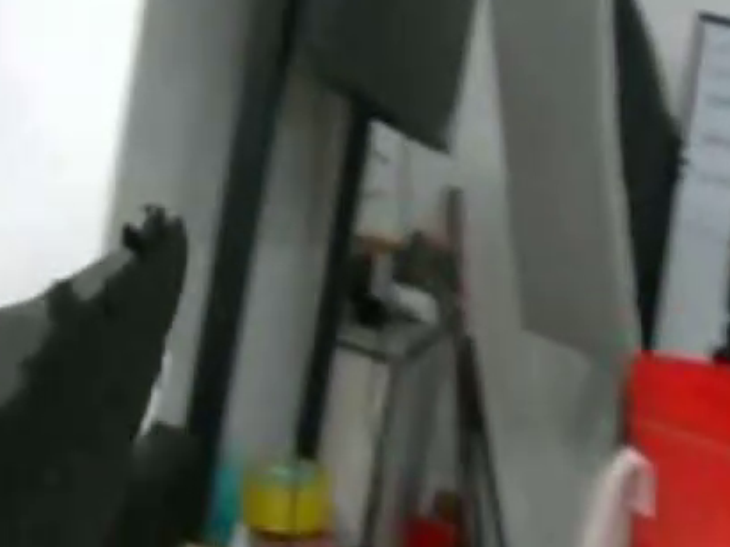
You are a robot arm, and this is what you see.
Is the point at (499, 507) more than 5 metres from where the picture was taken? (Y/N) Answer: N.
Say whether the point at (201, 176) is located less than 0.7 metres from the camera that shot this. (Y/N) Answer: N.
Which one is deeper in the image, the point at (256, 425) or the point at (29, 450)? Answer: The point at (256, 425).
